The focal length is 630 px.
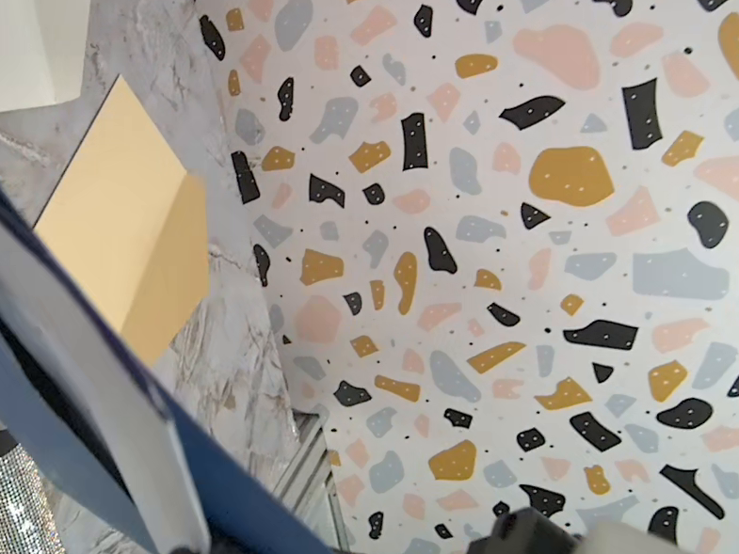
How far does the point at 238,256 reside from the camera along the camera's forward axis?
2.046 feet

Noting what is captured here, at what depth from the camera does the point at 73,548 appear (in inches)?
16.15

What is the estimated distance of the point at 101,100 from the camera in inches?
17.38

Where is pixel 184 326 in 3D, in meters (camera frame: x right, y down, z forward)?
(-0.162, 0.041, 0.533)

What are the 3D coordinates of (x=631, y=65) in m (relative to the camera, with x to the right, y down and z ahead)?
(0.203, -0.164, 0.573)

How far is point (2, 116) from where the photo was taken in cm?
35.7

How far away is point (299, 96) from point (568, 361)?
356mm

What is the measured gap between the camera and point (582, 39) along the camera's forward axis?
0.57 meters

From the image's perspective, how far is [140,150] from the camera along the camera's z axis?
48.3 centimetres

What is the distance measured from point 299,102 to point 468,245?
0.21 m

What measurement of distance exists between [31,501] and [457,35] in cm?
48.9

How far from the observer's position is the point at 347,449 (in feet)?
2.62

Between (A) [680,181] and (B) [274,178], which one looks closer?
(A) [680,181]

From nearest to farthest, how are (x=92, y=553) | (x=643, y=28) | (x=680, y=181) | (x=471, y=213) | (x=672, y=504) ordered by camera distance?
(x=92, y=553)
(x=643, y=28)
(x=680, y=181)
(x=471, y=213)
(x=672, y=504)

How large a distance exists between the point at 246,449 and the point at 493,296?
0.926 ft

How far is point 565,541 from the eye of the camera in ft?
0.59

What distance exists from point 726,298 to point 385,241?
286mm

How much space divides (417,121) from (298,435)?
352 millimetres

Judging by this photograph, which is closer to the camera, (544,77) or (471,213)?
(544,77)

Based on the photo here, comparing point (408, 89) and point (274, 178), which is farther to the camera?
point (274, 178)

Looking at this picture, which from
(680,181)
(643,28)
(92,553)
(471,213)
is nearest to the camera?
(92,553)

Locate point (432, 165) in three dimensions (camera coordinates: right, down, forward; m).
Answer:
(0.054, -0.103, 0.641)

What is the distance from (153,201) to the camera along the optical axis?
497mm
